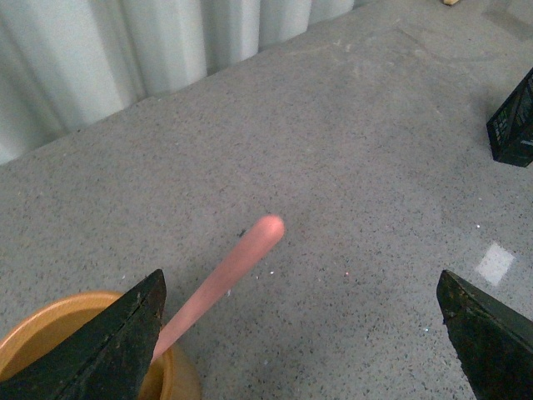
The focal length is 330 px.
How far apart sideways are the gripper tips and the black box at pixel (512, 125), and in what direction in inches? Round it. right: 11 inches
Distance, please: fingertips to the pink chopstick at pixel (226, 279). Give it in inches. Round it. ~1 inch
Where along the depth axis is the black box at pixel (512, 125), counting from the camera in inches? Round it. ~16 inches
